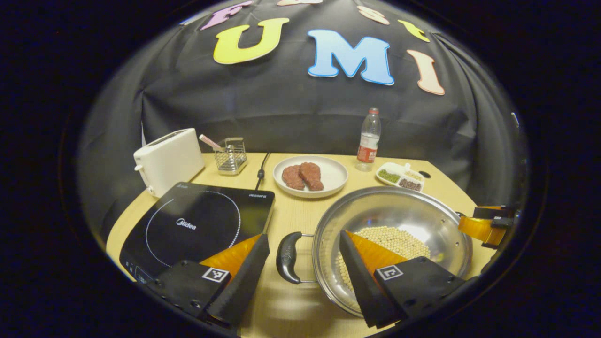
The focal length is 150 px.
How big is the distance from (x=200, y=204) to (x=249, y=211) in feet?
0.349

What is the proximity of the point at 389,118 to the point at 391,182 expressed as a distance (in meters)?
0.331

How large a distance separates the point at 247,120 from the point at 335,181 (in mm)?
433

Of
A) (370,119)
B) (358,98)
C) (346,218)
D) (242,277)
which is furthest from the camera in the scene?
(358,98)

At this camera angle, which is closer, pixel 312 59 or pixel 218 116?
pixel 312 59

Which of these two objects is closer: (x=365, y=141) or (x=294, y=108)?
(x=365, y=141)

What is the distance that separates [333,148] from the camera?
60.9 cm

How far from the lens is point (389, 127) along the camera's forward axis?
1.753 ft

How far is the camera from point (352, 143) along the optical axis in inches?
23.33

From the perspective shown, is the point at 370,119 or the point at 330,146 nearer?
the point at 370,119

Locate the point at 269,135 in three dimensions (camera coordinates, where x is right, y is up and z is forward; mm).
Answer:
(-128, 165, 585)

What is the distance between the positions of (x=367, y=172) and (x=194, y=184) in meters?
0.525

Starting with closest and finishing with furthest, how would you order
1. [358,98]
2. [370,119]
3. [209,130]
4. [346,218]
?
[346,218]
[370,119]
[358,98]
[209,130]

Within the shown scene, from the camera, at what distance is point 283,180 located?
41.8cm

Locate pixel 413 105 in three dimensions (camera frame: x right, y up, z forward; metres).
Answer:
(0.506, 0.334, 0.465)

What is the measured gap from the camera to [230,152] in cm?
44.0

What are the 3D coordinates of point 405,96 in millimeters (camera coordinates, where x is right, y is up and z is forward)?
(458, 369, 455)

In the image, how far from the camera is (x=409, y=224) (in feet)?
0.760

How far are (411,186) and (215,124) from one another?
2.590 ft

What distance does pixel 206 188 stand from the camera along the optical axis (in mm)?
286

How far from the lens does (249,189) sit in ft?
0.978

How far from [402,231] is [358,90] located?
55.6 centimetres

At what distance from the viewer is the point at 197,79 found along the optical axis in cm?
42.0
